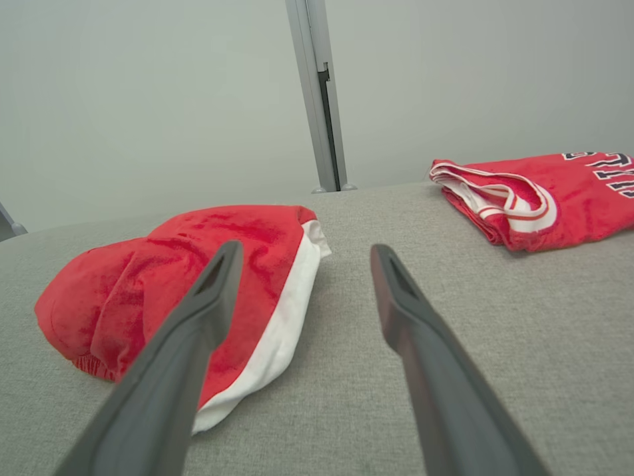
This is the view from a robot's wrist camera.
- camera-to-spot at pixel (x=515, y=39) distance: 0.569 m
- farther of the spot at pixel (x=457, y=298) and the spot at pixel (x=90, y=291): the spot at pixel (x=457, y=298)
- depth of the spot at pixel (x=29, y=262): 0.447 m
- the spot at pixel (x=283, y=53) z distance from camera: 0.628 m
